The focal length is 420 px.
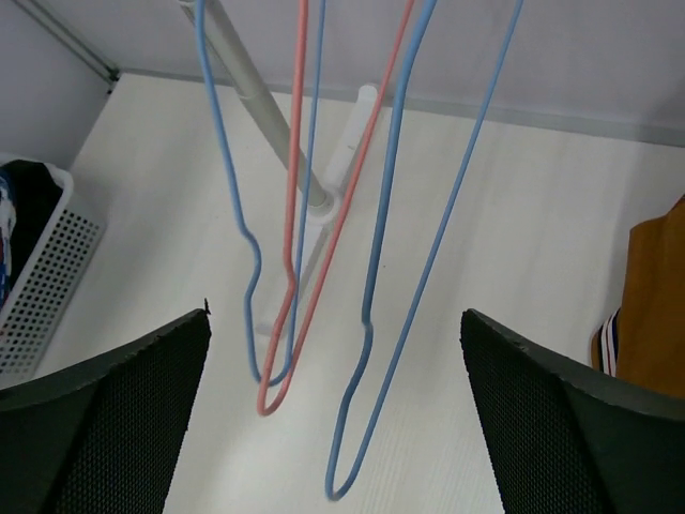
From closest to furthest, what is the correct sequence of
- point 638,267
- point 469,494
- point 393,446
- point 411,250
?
point 638,267
point 469,494
point 393,446
point 411,250

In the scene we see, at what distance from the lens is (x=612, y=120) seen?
485 millimetres

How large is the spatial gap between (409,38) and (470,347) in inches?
17.57

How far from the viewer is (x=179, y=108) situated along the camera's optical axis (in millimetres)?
705

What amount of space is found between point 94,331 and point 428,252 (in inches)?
19.39

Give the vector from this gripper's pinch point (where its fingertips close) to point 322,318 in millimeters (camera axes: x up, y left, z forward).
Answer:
(-50, 20, 362)

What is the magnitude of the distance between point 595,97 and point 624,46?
7.4 centimetres

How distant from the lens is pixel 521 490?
0.333ft

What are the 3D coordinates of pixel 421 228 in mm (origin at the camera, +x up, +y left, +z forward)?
(39, -96, 510)

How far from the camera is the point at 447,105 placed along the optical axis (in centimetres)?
55.5

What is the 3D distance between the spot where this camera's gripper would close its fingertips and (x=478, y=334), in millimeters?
50

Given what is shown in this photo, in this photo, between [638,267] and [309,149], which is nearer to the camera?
[638,267]

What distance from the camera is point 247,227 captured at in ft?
1.922

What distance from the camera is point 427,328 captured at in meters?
0.471

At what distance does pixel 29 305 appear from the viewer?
565 millimetres

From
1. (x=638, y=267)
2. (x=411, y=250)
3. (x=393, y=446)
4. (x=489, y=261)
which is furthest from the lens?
(x=411, y=250)

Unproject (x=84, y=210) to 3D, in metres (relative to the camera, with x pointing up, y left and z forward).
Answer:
(0.074, 0.382, 0.614)

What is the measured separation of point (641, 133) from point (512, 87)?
0.502ft

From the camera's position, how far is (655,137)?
1.523 ft

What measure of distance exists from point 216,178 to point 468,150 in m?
0.364

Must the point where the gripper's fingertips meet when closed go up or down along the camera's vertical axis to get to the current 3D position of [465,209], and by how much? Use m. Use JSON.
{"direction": "up", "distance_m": 0.081}

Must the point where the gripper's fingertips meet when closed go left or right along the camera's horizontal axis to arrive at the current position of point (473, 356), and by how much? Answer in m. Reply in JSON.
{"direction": "right", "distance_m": 0.047}

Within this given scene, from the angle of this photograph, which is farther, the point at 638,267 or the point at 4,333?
the point at 4,333

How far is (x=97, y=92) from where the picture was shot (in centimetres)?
82.1

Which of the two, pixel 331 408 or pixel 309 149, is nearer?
pixel 331 408

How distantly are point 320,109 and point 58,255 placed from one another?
42.8cm

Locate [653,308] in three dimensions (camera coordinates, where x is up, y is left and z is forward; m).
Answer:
(-0.041, -0.262, 0.349)
